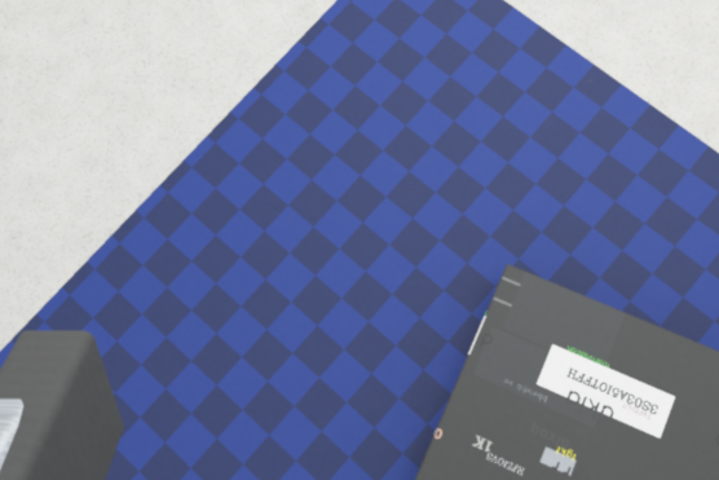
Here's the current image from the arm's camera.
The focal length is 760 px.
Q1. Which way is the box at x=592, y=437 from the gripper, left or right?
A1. I'm going with right.

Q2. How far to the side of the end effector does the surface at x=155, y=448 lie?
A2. 14.2 centimetres left or so.

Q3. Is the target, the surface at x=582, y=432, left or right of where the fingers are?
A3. Right.

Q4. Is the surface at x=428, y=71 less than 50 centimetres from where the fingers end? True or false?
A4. true

